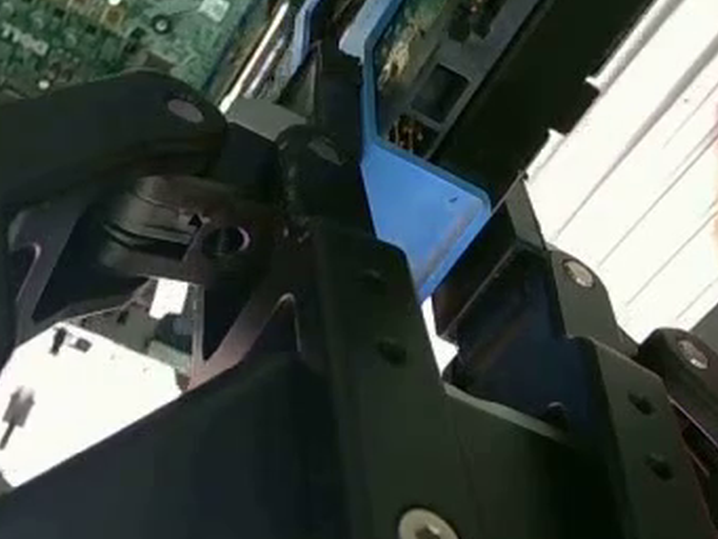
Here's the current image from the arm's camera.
Prompt: Checking: how far is the spot at column 156, row 327 from my camera right now, in inches?
Response: 16.0 inches

Prompt: So how far is the spot at column 651, row 409 from the spot at column 156, row 327, in inches?
Response: 13.2 inches

Prompt: camera to the spot at column 87, row 156 distance pls
Report lengths in inches.
Response: 3.7 inches

